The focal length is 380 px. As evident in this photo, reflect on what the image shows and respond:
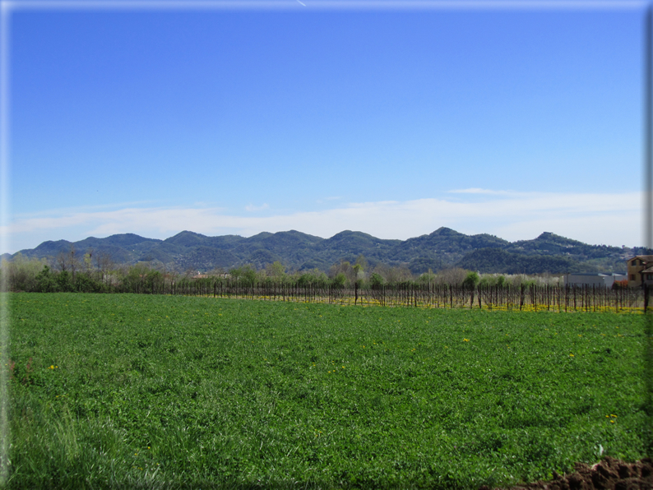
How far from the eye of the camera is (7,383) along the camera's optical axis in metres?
6.38

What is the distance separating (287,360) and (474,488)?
641 cm

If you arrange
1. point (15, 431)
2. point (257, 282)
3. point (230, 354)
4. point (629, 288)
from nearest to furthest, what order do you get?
point (15, 431) → point (230, 354) → point (629, 288) → point (257, 282)

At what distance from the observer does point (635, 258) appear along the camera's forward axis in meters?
4.88

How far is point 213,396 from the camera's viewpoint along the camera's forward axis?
7.38 m

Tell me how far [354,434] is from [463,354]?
606cm

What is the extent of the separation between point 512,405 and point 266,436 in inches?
181

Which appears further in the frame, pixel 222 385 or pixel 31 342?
pixel 31 342

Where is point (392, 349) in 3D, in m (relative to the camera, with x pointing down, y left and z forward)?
(3.26, -2.07, 11.89)

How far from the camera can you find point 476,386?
8195 millimetres

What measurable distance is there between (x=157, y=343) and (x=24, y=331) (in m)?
5.60

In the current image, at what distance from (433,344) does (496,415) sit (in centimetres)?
563

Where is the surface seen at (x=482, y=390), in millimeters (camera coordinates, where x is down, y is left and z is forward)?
(3054, -3279, 7992)

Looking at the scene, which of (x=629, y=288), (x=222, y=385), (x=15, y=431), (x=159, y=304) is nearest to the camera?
(x=15, y=431)

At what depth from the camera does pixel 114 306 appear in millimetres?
25688

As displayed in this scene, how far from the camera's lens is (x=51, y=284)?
5512 centimetres

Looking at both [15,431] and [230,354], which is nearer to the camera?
[15,431]

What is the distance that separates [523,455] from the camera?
5.23 m

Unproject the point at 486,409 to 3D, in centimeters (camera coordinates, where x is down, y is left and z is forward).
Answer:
(304, -297, 705)

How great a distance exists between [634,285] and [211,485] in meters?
56.6

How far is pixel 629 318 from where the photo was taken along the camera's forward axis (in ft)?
72.4

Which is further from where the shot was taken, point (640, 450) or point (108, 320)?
point (108, 320)

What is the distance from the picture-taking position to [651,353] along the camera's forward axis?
353 centimetres
